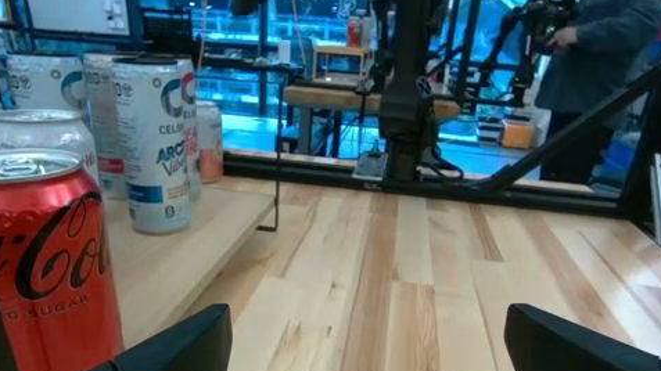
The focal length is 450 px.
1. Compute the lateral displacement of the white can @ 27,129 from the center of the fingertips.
Left 208 mm.
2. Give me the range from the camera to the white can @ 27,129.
Approx. 291 mm.
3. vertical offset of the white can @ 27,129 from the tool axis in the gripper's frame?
Up 28 mm.
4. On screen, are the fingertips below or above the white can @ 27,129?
Below.
